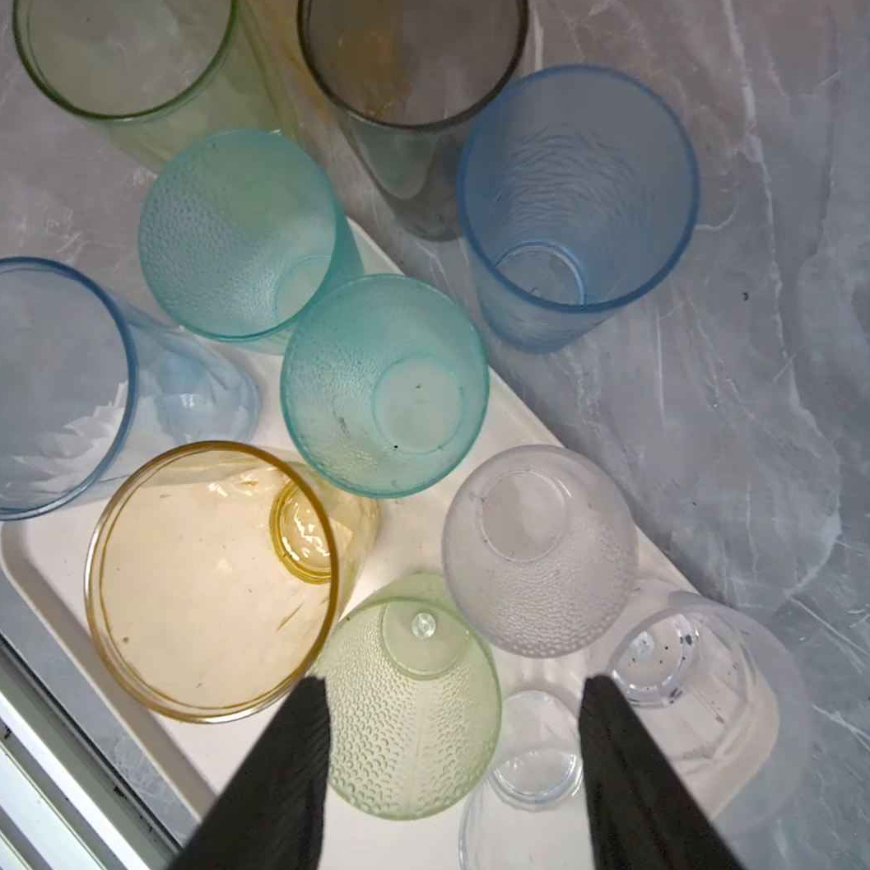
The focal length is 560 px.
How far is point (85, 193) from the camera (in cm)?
34.4
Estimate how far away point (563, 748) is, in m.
0.30
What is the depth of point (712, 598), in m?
0.31
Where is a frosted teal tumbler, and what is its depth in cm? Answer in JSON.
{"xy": [386, 361], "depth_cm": 20.8}
